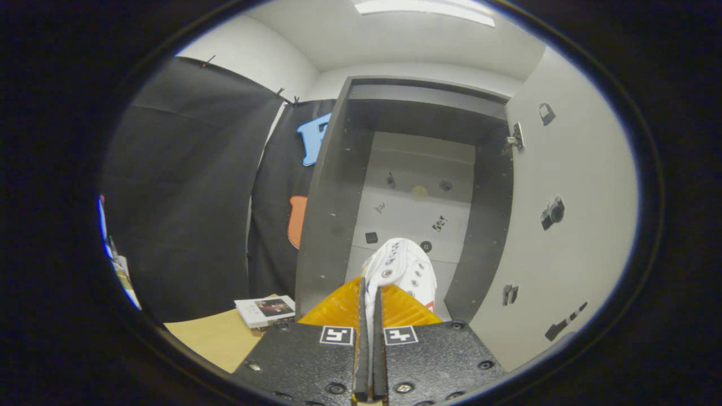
### Which would the camera see as farther away: the spot at (293, 107) or the dark shoe cabinet near (333, 198)? Answer in a sentence.
That's the spot at (293, 107).

### which of the spot at (302, 255) and the spot at (395, 110) does the camera see from farther away
Tell me briefly.
The spot at (395, 110), by depth.

### I'd like the distance from the camera to the spot at (250, 191). Tell me briefly.
About 86.2 cm.

### which of the spot at (461, 147) and the spot at (500, 135) does the camera see from farther away
Answer in a sentence.
The spot at (461, 147) is more distant.

